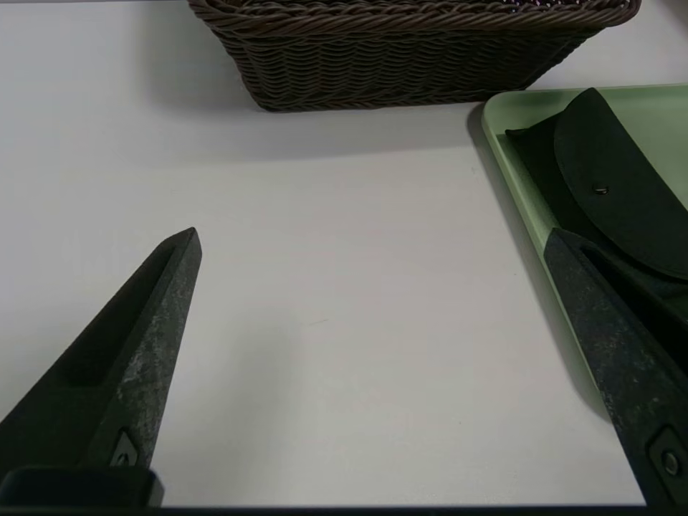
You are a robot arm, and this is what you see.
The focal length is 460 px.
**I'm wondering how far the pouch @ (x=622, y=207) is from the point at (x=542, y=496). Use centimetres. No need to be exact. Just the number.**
18

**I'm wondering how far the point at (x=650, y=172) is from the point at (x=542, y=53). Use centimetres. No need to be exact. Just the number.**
11

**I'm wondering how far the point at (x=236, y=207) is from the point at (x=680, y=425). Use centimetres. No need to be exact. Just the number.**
27

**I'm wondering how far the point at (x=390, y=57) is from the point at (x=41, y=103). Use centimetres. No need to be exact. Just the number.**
26

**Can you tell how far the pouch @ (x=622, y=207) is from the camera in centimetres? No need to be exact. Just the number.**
29

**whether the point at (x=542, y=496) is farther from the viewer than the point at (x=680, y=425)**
yes

